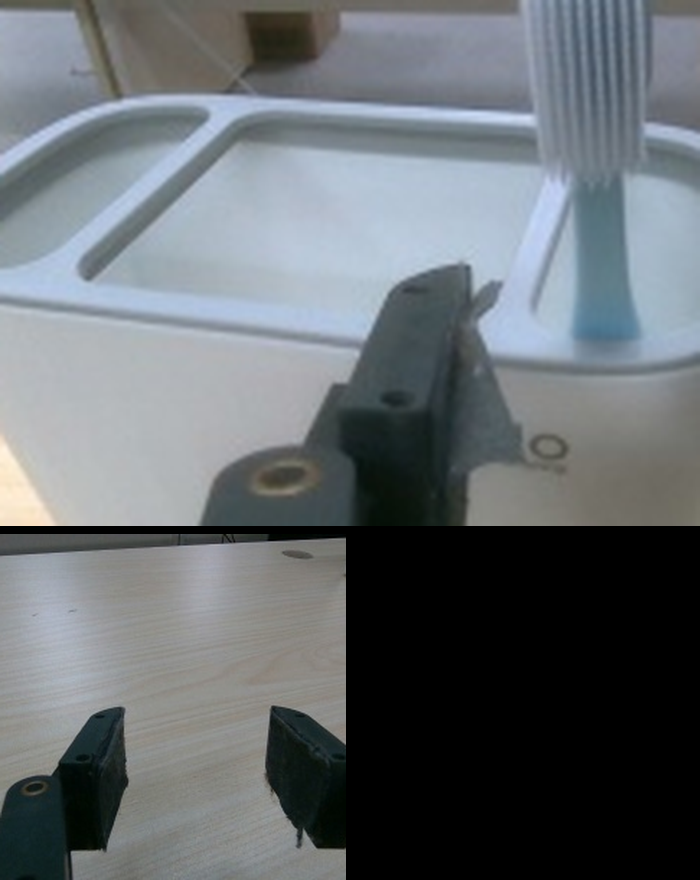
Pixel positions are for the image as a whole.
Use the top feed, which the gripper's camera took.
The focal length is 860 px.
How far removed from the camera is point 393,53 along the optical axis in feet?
7.267

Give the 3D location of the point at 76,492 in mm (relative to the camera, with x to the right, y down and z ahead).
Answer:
(-52, 45, 182)

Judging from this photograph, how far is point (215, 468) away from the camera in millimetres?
158

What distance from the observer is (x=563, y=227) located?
15.2 centimetres

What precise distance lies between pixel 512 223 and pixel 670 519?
3.18 inches

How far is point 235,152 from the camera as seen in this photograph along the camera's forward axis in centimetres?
20.3

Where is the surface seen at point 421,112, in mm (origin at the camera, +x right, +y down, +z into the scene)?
(16, -34, 193)

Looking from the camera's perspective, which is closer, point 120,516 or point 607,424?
point 607,424

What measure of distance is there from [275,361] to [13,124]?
2.122 m

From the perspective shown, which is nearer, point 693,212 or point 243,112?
point 693,212

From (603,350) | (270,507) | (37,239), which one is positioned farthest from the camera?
(37,239)

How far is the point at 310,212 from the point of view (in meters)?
0.214

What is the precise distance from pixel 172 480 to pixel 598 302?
0.294 feet

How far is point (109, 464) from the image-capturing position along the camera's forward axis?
170mm

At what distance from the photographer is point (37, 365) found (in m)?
0.158

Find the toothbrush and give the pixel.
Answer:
[583, 21]

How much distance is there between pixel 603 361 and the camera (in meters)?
0.115

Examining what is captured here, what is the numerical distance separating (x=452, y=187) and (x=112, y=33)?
1616 millimetres
